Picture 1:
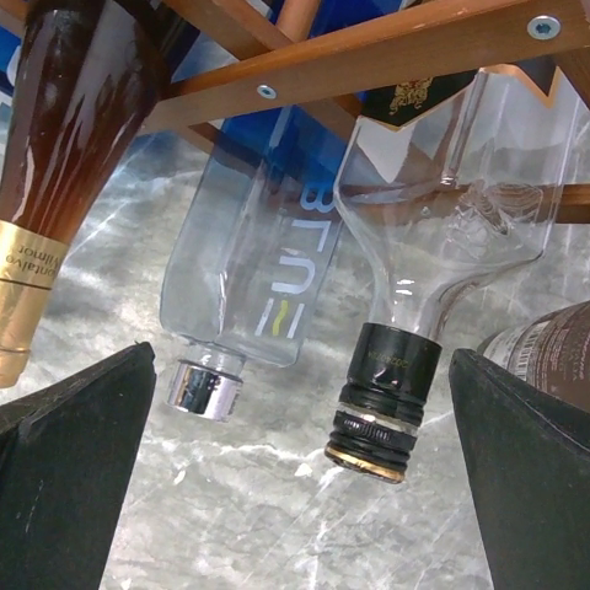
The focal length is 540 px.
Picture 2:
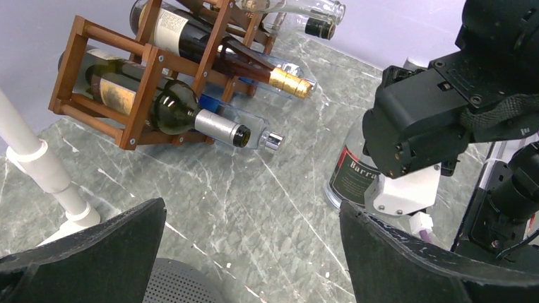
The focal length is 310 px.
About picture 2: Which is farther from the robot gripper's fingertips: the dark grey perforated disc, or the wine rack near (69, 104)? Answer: The wine rack.
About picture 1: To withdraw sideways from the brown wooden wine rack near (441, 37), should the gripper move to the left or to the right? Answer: Left.
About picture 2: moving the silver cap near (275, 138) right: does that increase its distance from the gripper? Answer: Yes.
